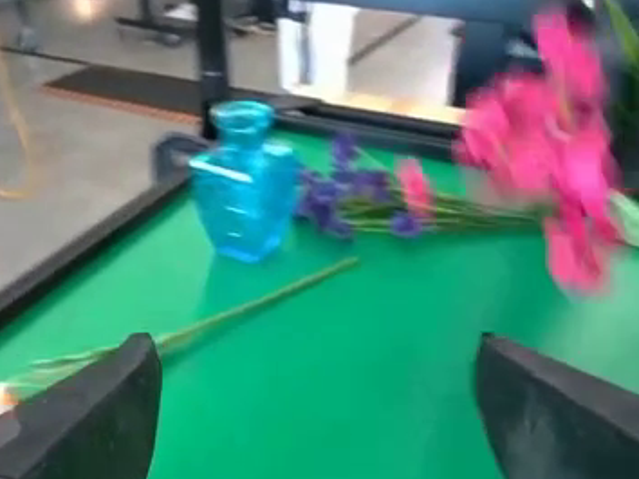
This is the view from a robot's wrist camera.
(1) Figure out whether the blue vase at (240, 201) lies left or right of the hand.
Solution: Left.
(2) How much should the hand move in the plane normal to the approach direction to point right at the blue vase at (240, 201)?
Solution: 0.034 m left; 0.061 m down.
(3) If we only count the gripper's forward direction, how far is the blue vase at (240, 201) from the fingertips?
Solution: About 0.356 m.
